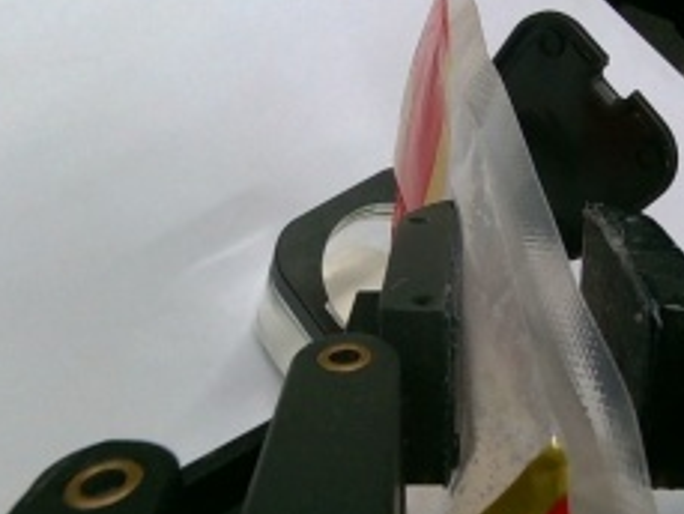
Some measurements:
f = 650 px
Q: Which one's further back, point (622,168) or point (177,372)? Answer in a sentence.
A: Of point (622,168) and point (177,372), the one farther from the camera is point (177,372).
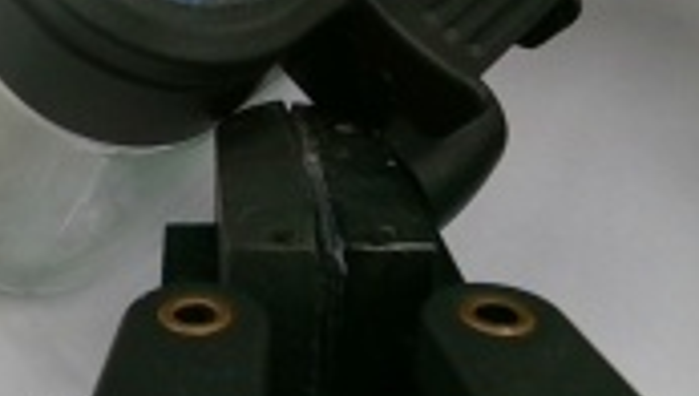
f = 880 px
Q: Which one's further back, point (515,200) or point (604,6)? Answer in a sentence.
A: Of point (515,200) and point (604,6), the one farther from the camera is point (604,6).
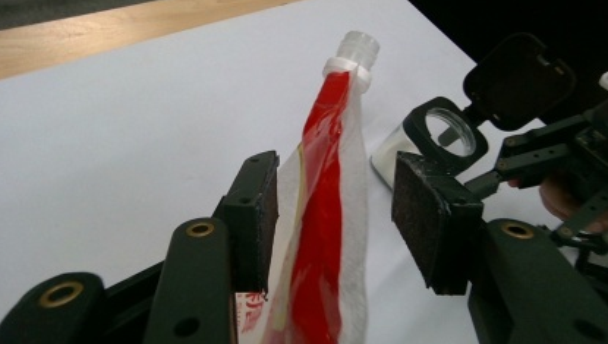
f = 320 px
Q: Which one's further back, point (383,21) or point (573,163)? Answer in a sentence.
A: Of point (383,21) and point (573,163), the one farther from the camera is point (383,21).
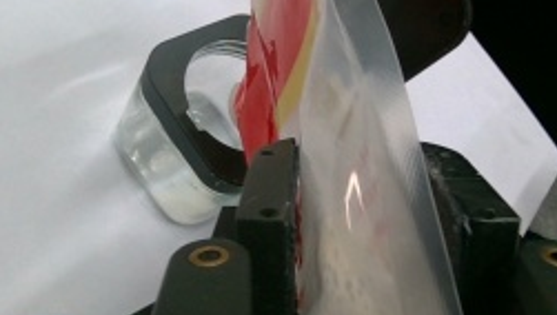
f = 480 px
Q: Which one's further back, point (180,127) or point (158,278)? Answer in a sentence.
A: Of point (180,127) and point (158,278), the one farther from the camera is point (158,278).
